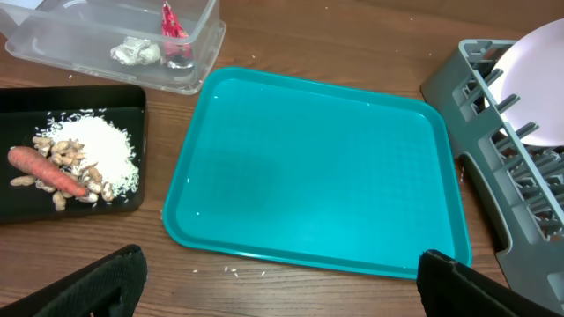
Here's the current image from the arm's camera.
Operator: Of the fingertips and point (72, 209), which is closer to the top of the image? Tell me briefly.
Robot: Point (72, 209) is nearer the top of the image than the fingertips.
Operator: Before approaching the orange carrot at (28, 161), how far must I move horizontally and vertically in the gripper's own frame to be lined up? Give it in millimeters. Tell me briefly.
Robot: You'd move 305 millimeters left and 80 millimeters down.
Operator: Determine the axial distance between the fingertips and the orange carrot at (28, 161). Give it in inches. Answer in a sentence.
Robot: Along the tool axis, the orange carrot at (28, 161) sits beyond the tool tip by 9 inches.
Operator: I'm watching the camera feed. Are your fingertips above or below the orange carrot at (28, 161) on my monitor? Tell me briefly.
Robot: In the picture, the fingertips are below the orange carrot at (28, 161).
